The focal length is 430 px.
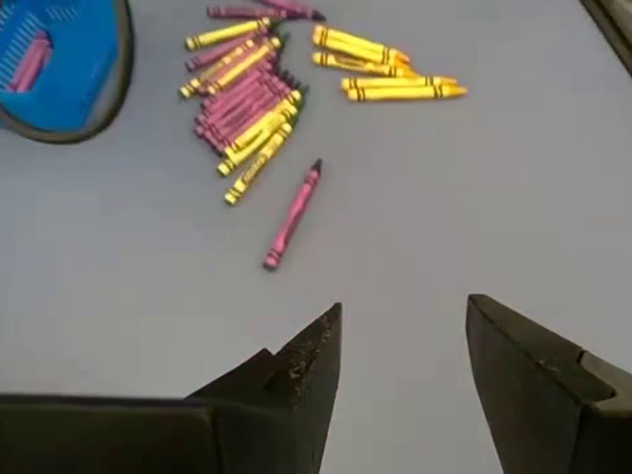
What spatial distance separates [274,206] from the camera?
314mm

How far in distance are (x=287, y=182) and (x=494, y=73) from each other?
186 millimetres

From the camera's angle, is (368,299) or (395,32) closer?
(368,299)

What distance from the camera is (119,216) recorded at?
337mm

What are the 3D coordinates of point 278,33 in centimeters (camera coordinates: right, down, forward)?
(-3.3, -18.2, 38.7)

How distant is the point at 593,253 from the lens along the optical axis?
10.09 inches

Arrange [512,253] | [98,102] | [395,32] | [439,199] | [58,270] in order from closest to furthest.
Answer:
[512,253] < [439,199] < [58,270] < [395,32] < [98,102]

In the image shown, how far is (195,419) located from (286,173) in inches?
11.63

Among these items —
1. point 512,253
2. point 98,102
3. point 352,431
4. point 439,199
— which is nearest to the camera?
point 352,431

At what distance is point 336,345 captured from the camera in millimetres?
90

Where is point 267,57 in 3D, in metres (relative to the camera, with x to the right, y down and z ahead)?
(-0.040, -0.154, 0.371)

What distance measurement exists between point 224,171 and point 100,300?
125mm

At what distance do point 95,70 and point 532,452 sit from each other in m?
0.432

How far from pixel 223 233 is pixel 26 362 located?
0.153 m

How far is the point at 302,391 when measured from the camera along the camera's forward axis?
64mm

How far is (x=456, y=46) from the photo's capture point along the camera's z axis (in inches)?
13.61

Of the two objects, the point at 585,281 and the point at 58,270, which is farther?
the point at 58,270

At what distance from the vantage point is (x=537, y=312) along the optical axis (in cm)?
24.8

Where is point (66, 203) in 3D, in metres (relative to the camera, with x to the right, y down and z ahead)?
(-0.194, -0.026, 0.351)

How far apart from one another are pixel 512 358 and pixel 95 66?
42.2cm

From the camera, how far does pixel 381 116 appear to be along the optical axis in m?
0.330

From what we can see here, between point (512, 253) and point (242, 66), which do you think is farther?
point (242, 66)

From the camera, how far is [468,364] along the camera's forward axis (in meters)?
0.244
